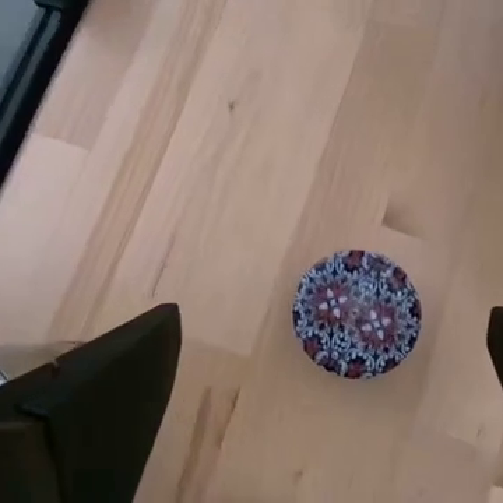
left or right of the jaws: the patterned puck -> Right
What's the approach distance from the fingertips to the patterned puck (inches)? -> Around 4 inches
